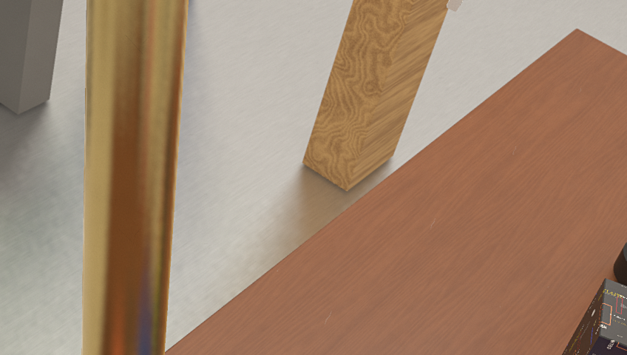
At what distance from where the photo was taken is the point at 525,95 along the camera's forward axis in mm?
1509

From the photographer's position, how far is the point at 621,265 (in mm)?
1237

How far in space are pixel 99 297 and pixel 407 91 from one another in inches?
65.61

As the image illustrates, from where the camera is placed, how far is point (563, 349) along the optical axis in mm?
1140

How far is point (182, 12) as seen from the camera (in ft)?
1.934

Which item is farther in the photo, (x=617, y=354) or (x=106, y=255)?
(x=617, y=354)

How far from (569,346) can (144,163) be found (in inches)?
18.09

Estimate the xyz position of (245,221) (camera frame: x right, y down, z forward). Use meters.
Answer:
(-0.128, 0.083, 2.172)

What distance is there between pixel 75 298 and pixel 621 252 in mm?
993

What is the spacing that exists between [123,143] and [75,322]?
1.311m

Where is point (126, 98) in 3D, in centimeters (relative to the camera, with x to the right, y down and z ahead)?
(-9.8, -4.1, 60.0)

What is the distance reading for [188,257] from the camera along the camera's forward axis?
205.5cm

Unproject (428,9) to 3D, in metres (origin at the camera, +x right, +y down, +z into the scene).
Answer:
(0.214, -0.313, 2.139)

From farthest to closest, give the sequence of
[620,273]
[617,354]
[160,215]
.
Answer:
[620,273], [617,354], [160,215]

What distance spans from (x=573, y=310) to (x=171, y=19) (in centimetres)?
73.0

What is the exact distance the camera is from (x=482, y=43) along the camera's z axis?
295.5 cm

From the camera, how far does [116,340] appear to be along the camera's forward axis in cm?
69.2

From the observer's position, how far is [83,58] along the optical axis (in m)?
2.453

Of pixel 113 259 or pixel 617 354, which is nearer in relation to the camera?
pixel 113 259

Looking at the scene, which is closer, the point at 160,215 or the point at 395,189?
the point at 160,215

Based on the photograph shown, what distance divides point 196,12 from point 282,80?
0.976 ft

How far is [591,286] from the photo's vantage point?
4.034ft

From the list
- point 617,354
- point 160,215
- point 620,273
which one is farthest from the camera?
point 620,273
